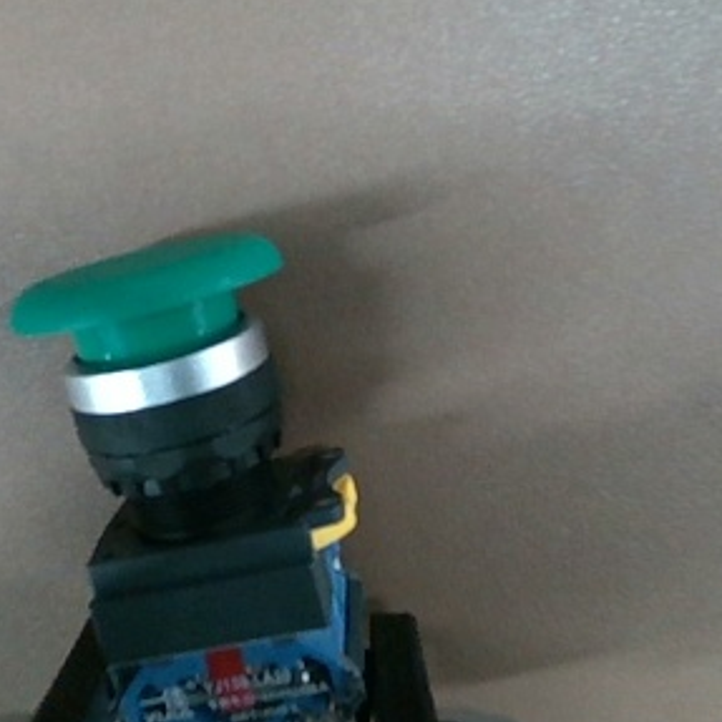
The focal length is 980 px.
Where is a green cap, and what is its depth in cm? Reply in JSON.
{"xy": [149, 293], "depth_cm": 12.4}
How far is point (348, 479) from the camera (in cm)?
14.5
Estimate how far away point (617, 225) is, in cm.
14.8
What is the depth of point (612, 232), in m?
0.15
